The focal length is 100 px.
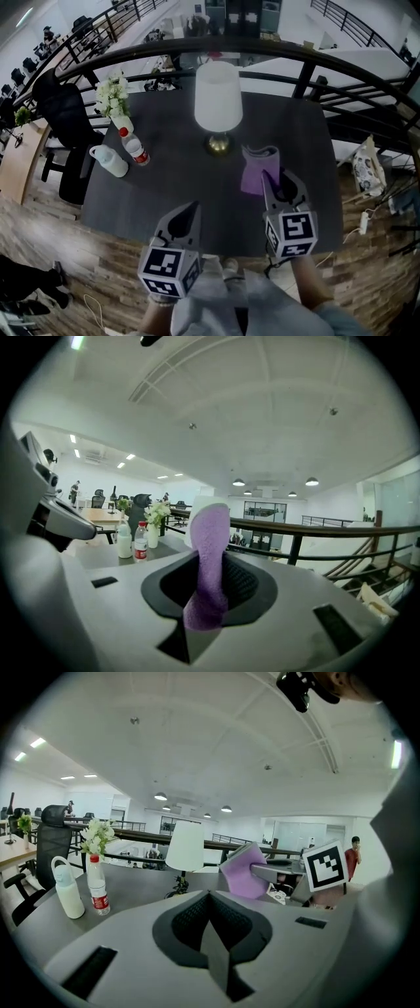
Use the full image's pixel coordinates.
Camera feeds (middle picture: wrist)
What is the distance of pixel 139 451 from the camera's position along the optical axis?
2.118 meters

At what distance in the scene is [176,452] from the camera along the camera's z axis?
2.925 m

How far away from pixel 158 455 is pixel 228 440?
2337 mm

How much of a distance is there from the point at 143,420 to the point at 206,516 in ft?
10.418

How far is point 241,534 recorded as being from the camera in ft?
24.228

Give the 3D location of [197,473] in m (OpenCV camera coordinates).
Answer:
(-0.556, -1.171, 3.997)

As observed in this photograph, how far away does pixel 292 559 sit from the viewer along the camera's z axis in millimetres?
523

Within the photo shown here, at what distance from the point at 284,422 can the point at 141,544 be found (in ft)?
12.585

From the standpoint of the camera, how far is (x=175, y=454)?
2.928 m

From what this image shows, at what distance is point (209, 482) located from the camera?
4.877 m

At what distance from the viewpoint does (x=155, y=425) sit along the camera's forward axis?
206.1 centimetres

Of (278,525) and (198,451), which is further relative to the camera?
(198,451)

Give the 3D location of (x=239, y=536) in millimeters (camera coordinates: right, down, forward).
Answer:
(2244, 2740, 7347)

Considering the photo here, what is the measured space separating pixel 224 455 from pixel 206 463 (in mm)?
823

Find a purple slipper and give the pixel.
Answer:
(191, 529)

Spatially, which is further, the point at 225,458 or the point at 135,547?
the point at 225,458

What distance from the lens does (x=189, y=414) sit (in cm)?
220.3

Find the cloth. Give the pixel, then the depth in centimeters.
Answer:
(208, 560), 9.4 centimeters

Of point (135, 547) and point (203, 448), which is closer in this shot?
point (135, 547)
